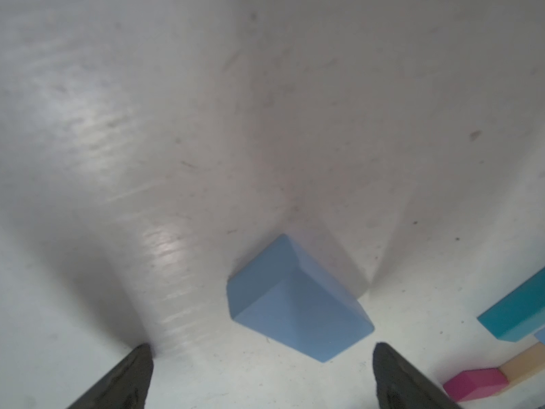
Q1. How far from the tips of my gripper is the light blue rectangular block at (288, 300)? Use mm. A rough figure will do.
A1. 34

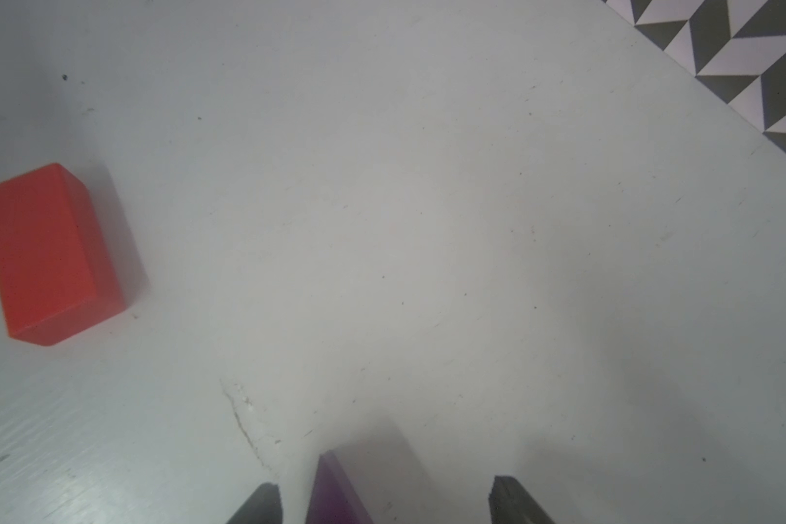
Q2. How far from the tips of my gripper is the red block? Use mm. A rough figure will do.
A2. 123

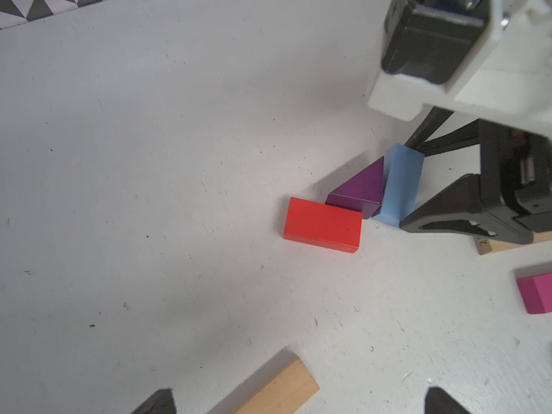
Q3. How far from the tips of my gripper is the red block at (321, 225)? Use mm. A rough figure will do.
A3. 127

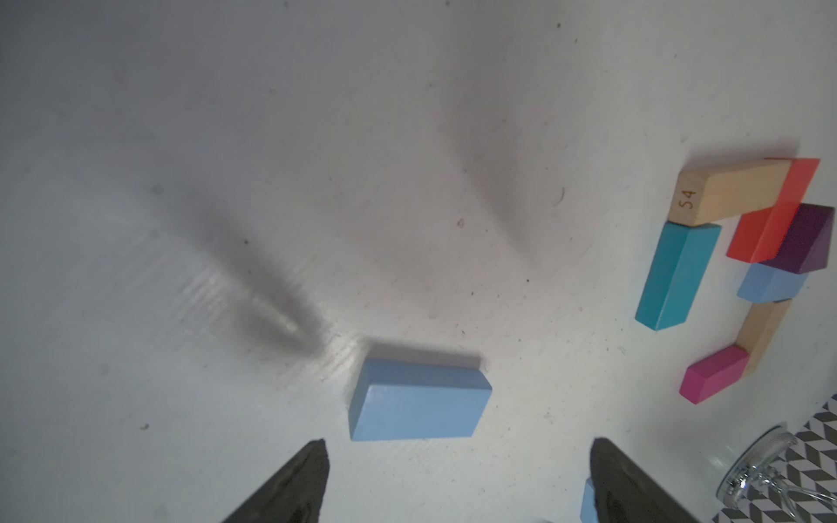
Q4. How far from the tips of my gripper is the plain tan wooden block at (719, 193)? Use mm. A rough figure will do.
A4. 187

